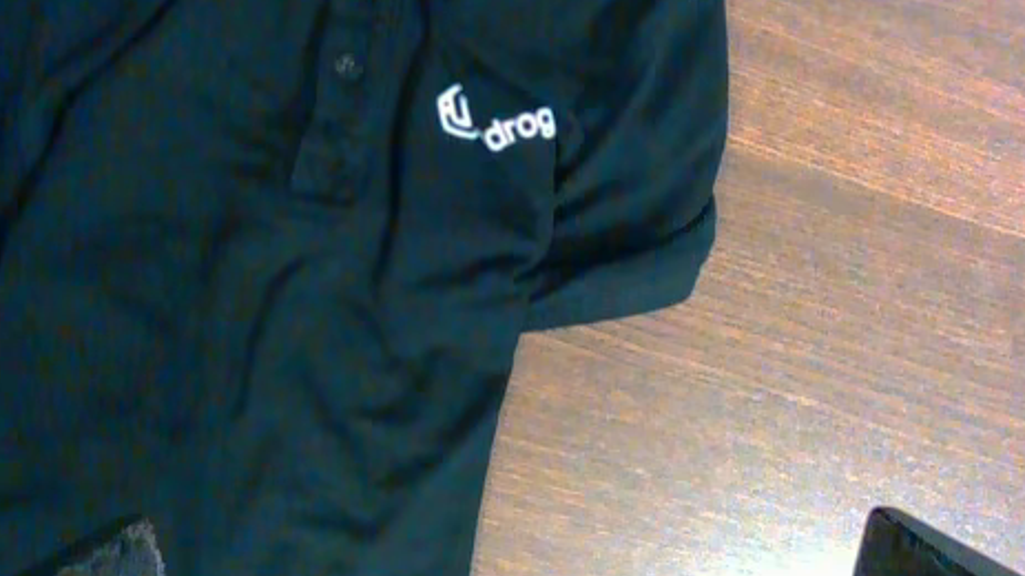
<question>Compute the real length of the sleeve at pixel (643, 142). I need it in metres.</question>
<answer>0.133 meters.</answer>
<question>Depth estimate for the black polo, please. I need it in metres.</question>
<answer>0.290 meters.</answer>
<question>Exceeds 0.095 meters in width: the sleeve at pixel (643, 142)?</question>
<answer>Nope.</answer>
